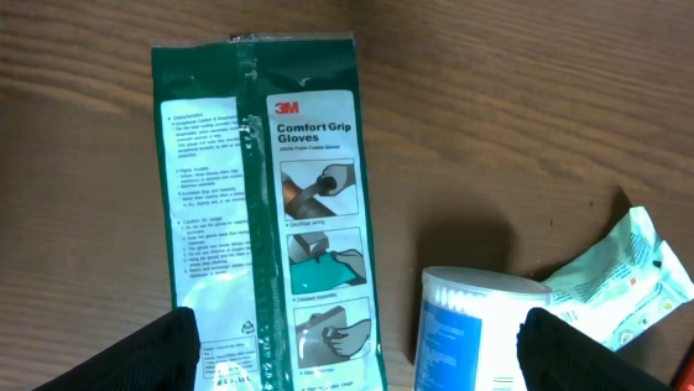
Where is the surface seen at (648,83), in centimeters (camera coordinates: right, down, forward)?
(25.0, -9.3, 32.1)

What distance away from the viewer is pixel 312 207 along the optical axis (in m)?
0.267

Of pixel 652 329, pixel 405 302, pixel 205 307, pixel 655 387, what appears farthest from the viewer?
pixel 652 329

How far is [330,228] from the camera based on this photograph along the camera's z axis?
27.0 cm

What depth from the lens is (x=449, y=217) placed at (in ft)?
0.973

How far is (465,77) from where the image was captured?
0.302 metres

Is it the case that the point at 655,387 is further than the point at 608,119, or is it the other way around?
the point at 608,119

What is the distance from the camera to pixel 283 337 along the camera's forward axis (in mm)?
261

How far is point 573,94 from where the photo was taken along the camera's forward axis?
312 millimetres

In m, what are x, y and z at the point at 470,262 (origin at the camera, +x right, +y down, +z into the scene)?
(0.092, 0.050, 0.297)

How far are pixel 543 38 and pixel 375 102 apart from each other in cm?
14.8

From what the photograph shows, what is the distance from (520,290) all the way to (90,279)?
0.270 metres

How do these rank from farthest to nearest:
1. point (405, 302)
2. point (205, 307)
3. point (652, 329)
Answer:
1. point (652, 329)
2. point (405, 302)
3. point (205, 307)

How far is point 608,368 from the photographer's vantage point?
6.4cm

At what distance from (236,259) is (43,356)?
136mm

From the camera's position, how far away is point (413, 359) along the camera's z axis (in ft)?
0.951

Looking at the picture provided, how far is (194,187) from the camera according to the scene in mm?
266

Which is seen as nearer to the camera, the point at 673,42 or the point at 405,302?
the point at 405,302

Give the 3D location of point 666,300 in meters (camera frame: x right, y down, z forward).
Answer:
(0.235, 0.077, 0.288)

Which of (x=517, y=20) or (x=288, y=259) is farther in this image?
(x=517, y=20)

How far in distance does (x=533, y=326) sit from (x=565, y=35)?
1.006 feet

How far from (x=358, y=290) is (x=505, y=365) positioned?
0.327 feet

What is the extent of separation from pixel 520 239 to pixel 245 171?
0.682 feet
